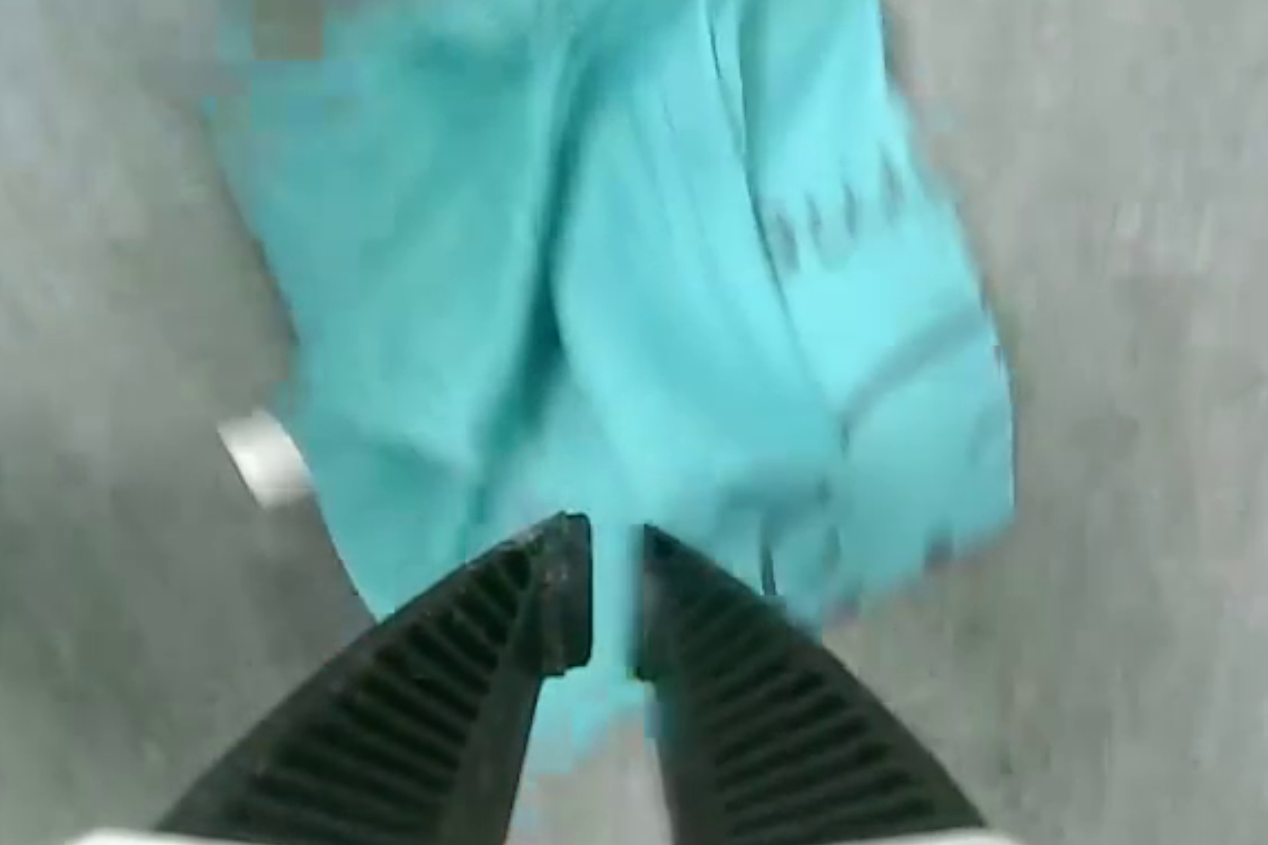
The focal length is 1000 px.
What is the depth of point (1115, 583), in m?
0.25
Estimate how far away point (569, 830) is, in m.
0.24
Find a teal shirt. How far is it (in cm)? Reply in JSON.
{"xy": [600, 226], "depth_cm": 20.4}
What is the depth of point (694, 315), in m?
0.21
